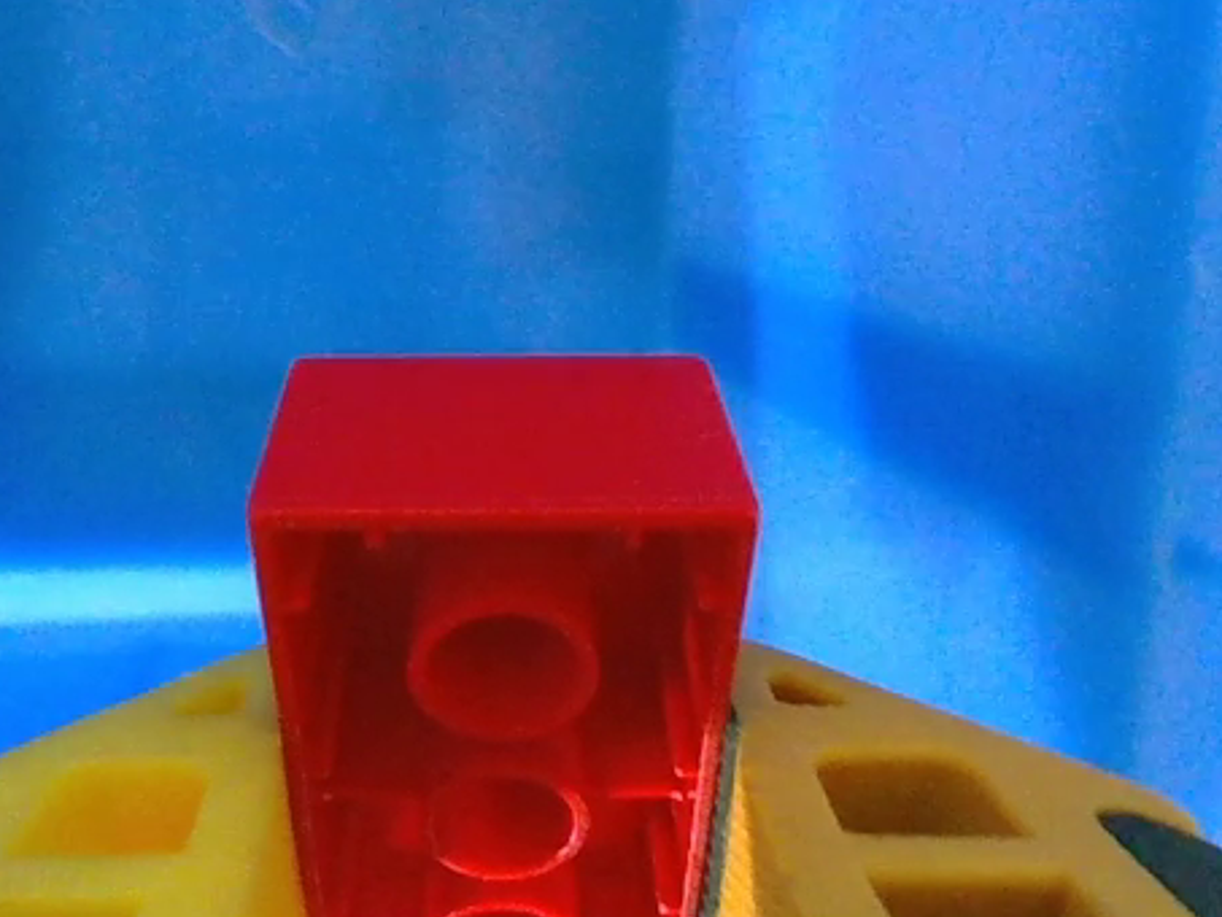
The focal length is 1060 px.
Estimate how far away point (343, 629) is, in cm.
7.4
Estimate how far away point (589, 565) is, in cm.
7.2
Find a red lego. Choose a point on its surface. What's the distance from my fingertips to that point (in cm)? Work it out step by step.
Where the fingertips would meet: pixel (508, 708), depth ≈ 9.3 cm
Red lego: pixel (500, 546), depth ≈ 7.0 cm
Forward = object depth - fingertip depth = 7.0 - 9.3 = -2.3 cm
Right of the fingertips ≈ -0.1 cm
Down from the fingertips ≈ -1.9 cm
Total distance = √(forward² + right² + down²) = √((-2.3)² + (-0.1)² + (-1.9)²) = 3.0 cm
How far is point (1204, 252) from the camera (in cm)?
18.9
